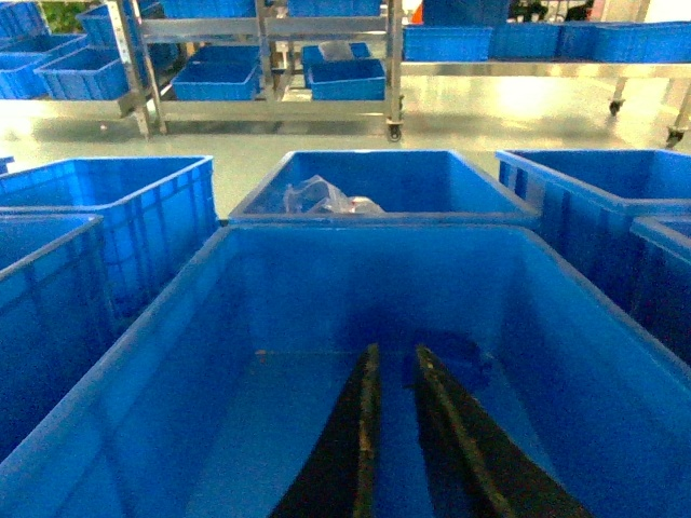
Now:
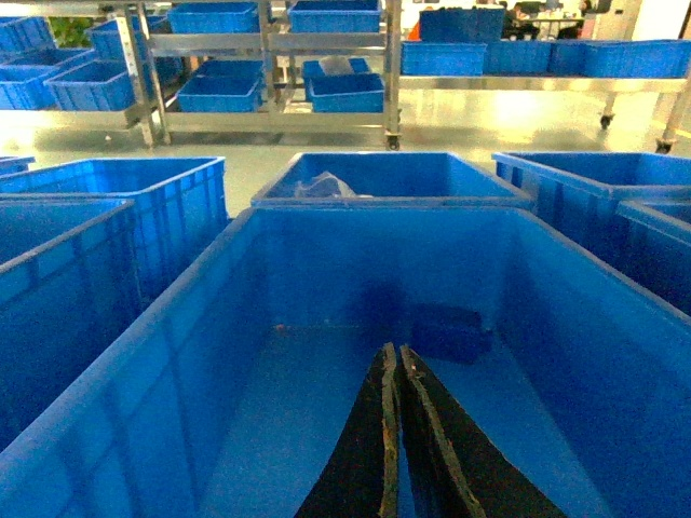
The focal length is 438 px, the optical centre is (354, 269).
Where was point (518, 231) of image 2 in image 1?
[521, 254]
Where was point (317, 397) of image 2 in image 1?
[298, 440]
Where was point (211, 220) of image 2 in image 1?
[197, 226]
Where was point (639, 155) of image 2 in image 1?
[652, 154]
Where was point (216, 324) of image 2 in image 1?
[176, 375]
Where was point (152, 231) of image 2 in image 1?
[128, 245]
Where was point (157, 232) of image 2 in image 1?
[133, 245]
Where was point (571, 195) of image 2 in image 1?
[580, 205]
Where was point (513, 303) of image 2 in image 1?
[514, 332]
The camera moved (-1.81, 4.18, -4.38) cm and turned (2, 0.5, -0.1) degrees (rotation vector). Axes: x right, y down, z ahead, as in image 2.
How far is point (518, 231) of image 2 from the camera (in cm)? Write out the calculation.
In image 1: (521, 254)
Lens distortion: small
Without the rotation = (521, 254) rotated by (-2, -0.5, 0.1) degrees = (517, 270)
Shift in y = 270 - 231 = 39 px
Pixels from centre = 270 - 269 = 1 px
Depth = (focal length * move down - pixels from centre * move ahead) / shift = (438 * 4.18 - 1 * (-4.38)) / 39 = (1830.84 - (-4.38)) / 39 = 1835.22 / 39 = 47.1 cm
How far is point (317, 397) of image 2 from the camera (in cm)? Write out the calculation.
In image 1: (298, 440)
Lens distortion: small
Without the rotation = (298, 440) rotated by (-2, -0.5, 0.1) degrees = (293, 458)
Shift in y = 458 - 397 = 61 px
Pixels from centre = 458 - 269 = 189 px
Depth = (focal length * move down - pixels from centre * move ahead) / shift = (438 * 4.18 - 189 * (-4.38)) / 61 = (1830.84 - (-827.82)) / 61 = 2658.66 / 61 = 43.6 cm
